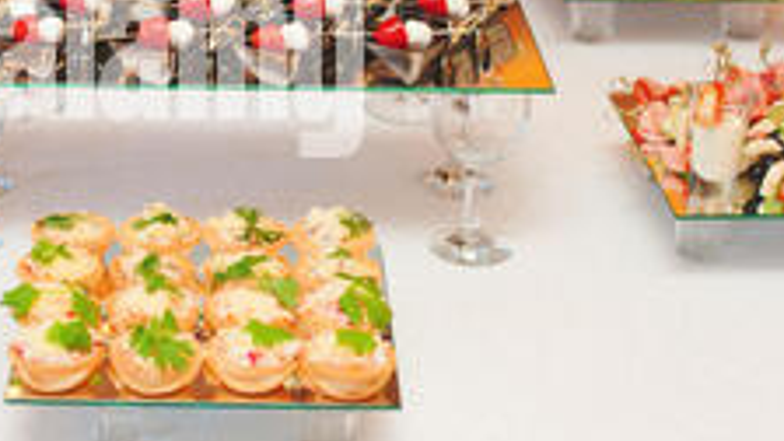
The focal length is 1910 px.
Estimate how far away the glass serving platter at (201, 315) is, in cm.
181.2
